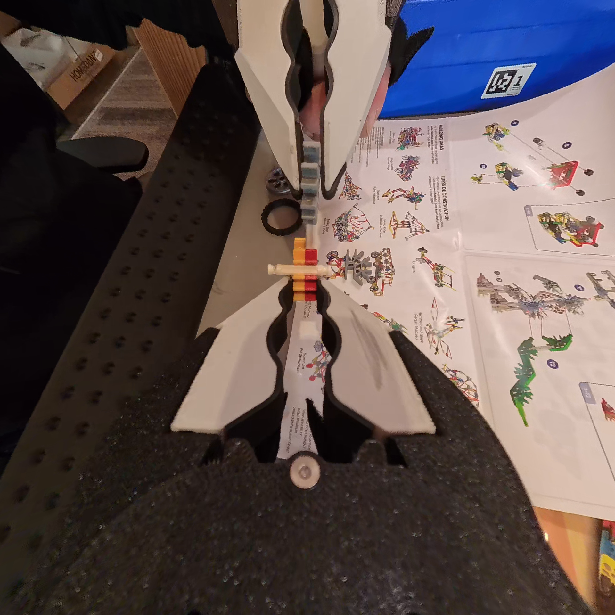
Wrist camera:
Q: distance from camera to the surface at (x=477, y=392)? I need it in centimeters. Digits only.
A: 18.1
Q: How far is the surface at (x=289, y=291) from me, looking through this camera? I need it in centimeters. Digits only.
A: 12.4
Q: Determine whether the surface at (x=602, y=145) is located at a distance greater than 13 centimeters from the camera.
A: yes
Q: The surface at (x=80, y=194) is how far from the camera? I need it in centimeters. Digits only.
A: 27.0
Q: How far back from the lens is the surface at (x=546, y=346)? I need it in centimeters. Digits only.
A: 18.8
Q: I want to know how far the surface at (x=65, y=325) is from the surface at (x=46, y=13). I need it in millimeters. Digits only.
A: 308
